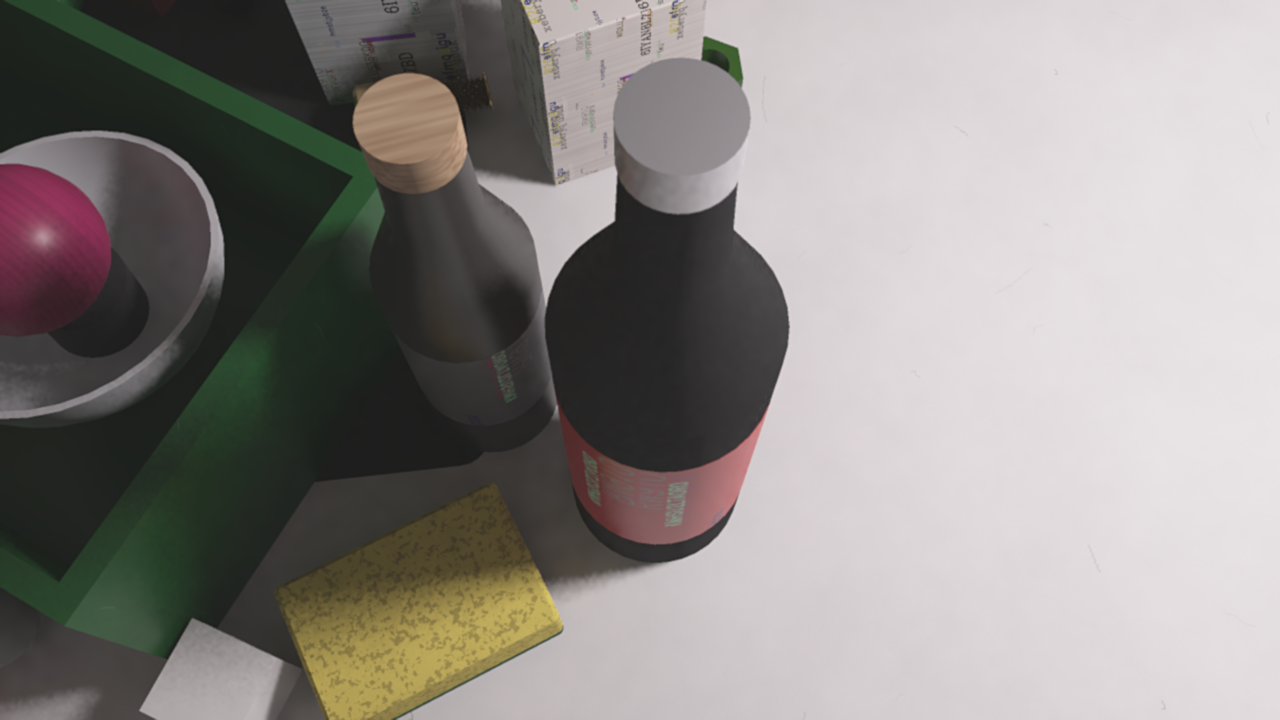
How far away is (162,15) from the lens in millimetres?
619

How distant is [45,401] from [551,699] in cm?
24.5

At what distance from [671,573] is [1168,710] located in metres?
0.220

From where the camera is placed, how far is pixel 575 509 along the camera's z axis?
1.736 feet

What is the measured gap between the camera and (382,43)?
1.841ft

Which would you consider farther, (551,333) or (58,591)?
(58,591)

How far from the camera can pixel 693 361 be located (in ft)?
1.064

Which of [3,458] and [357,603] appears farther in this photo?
[3,458]

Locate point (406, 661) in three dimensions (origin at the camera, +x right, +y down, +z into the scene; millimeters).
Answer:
(-93, 120, 465)

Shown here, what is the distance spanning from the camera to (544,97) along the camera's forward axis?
1.699 ft

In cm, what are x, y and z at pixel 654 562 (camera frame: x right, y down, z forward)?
(0.6, 9.0, 51.9)

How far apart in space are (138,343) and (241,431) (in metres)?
0.094

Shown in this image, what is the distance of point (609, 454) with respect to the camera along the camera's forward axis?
378 mm

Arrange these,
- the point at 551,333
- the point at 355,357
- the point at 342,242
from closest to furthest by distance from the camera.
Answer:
the point at 551,333 < the point at 342,242 < the point at 355,357

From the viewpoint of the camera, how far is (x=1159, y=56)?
0.620 m

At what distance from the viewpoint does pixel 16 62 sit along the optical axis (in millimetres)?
547

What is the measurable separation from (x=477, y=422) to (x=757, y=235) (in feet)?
0.581
